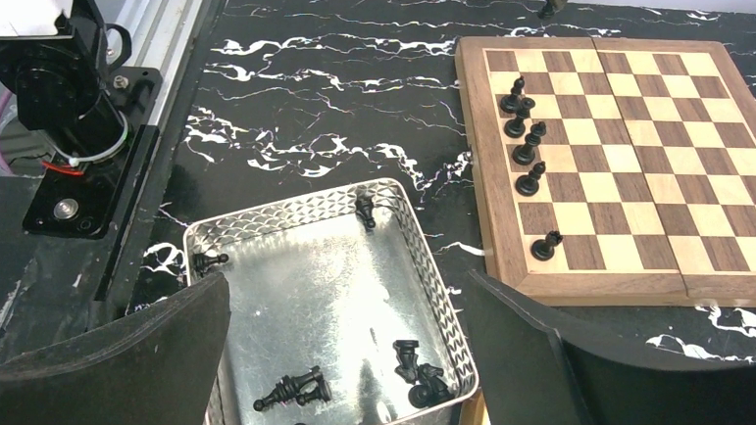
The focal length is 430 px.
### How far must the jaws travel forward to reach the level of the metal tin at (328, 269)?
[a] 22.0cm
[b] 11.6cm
[b] 11.6cm

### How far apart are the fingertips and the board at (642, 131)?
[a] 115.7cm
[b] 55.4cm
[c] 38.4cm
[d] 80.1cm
[c] 38.4cm

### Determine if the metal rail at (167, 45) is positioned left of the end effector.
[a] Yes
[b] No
[a] Yes

